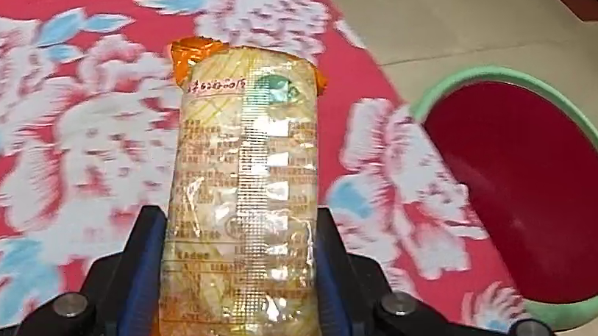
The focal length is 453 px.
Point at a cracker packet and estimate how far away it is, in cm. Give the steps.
Location: (243, 199)
Edge pixels: (169, 221), (316, 215)
Apparent size = sqrt((316 - 169)**2 + (221 - 215)**2) = 147 px
Real size ~ 3.7 cm
Distance = focal length * real size / apparent size = 453 * 3.7 / 147 = 11.4 cm
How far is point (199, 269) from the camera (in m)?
0.103
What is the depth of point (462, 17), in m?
1.435
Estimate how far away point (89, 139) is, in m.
0.263
